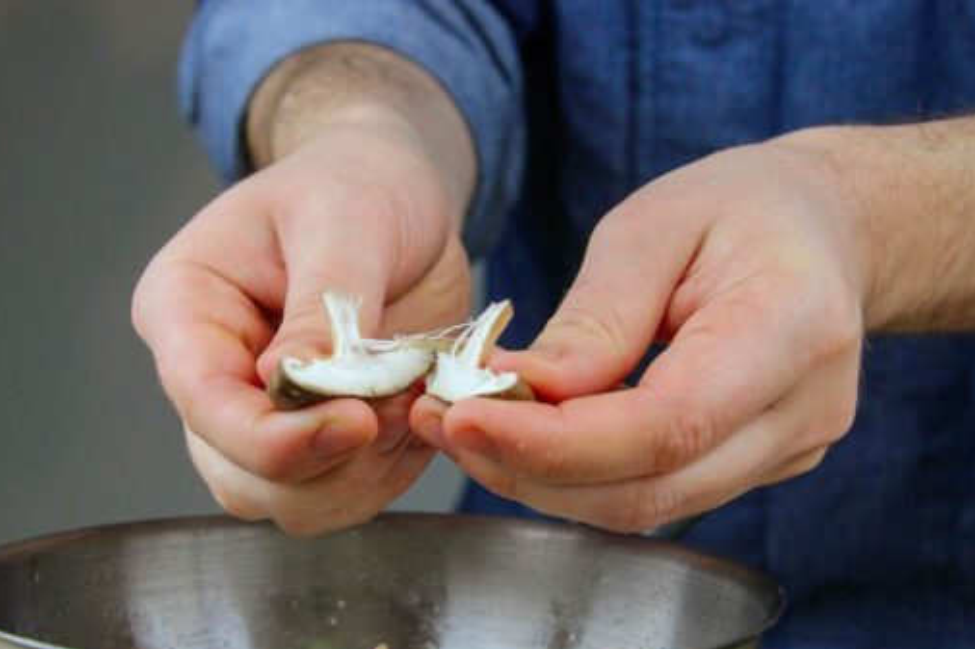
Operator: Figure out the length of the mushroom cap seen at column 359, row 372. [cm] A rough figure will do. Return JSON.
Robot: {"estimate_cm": 4}
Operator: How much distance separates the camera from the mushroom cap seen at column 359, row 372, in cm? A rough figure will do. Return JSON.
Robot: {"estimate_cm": 64}
